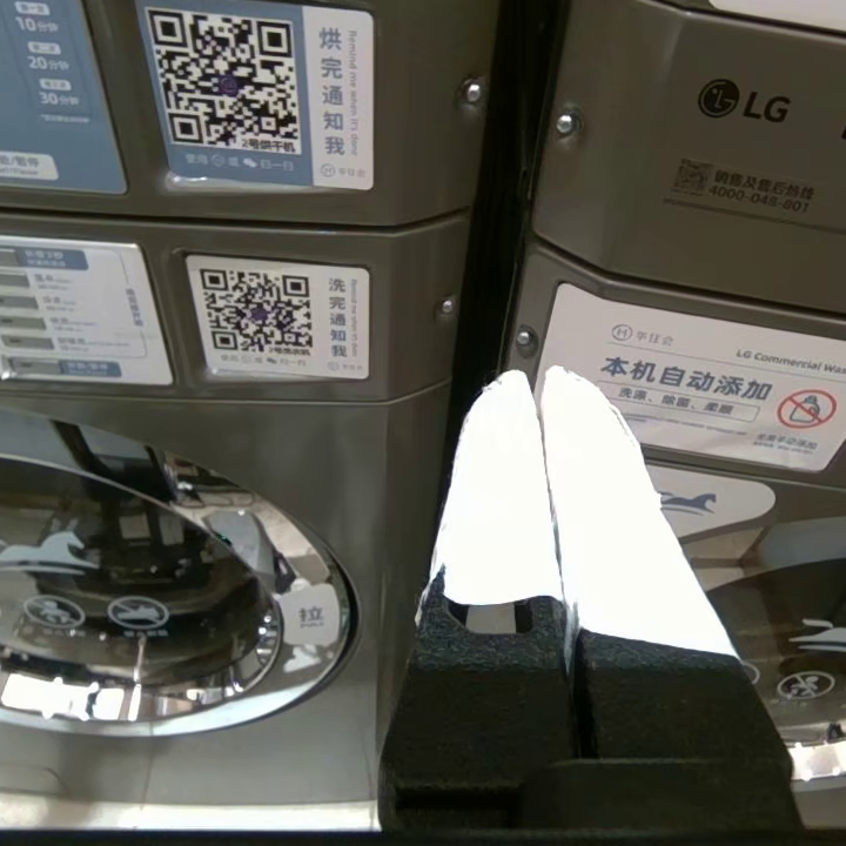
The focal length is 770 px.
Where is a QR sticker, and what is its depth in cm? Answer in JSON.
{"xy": [228, 62], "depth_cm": 34.1}
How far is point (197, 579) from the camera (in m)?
0.688
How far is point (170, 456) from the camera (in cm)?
55.0
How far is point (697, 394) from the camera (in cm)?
45.8
